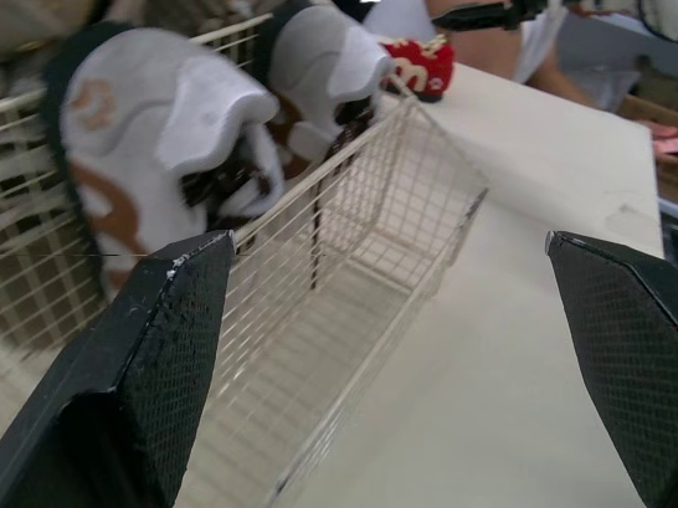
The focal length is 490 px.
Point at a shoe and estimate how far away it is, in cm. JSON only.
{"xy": [159, 138], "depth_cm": 15.6}
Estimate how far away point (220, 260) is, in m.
0.094
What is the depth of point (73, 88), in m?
0.158
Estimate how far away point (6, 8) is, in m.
0.146
